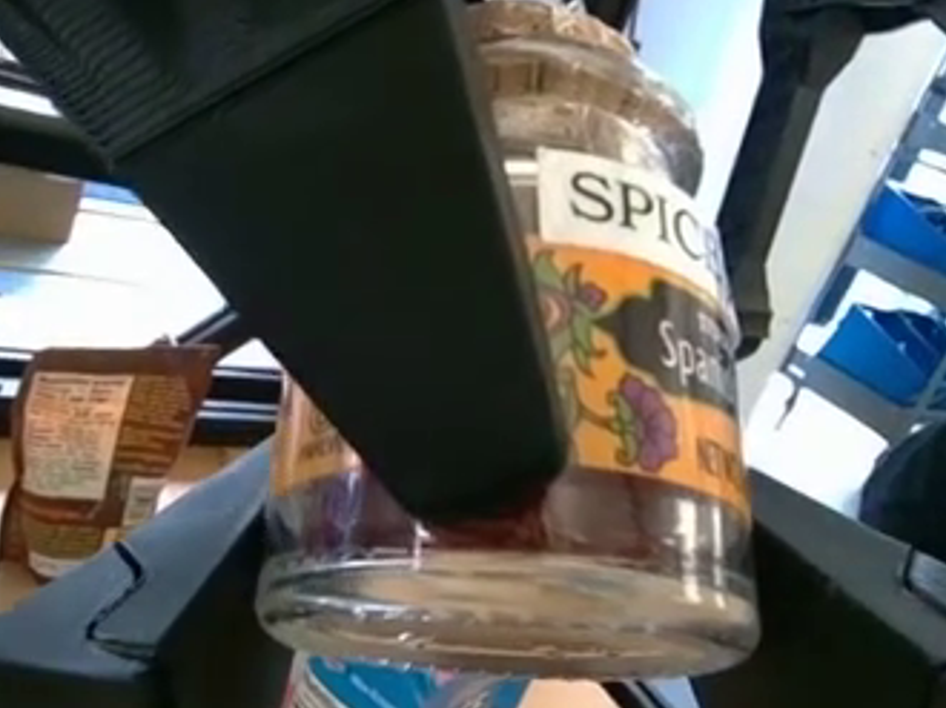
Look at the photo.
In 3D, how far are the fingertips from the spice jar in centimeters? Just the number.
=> 3.9
